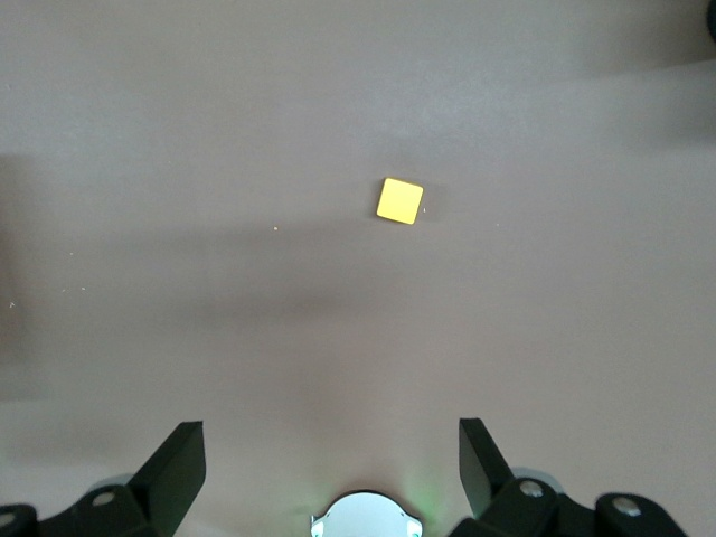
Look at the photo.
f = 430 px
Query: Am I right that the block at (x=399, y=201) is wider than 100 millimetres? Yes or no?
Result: no
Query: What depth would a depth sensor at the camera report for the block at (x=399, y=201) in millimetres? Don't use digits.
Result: five hundred sixty-one millimetres
